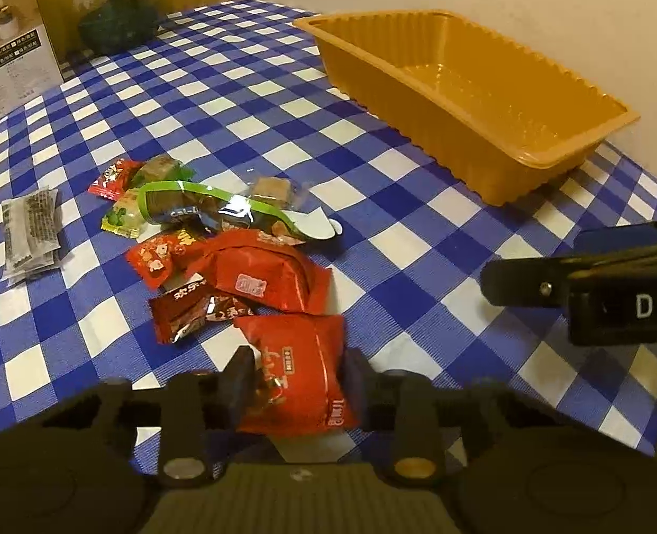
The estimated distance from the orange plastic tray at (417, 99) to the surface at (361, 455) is 8.6in.
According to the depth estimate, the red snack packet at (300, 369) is 5.5in from the camera.
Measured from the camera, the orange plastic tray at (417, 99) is 9.7in away.
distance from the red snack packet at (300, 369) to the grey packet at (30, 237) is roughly 7.8in
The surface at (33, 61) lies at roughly 13.4in from the camera.
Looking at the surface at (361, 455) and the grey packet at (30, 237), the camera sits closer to the surface at (361, 455).
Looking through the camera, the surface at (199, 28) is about 19.7in away.
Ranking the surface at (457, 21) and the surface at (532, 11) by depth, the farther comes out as the surface at (457, 21).
